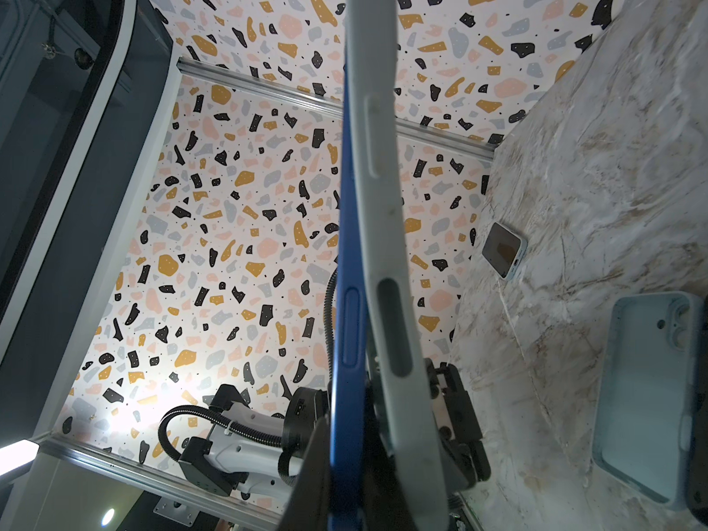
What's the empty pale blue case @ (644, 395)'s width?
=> around 7.4 cm
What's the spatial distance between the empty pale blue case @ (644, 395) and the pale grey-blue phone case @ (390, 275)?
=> around 32.2 cm
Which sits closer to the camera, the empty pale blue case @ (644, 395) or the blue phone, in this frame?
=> the blue phone
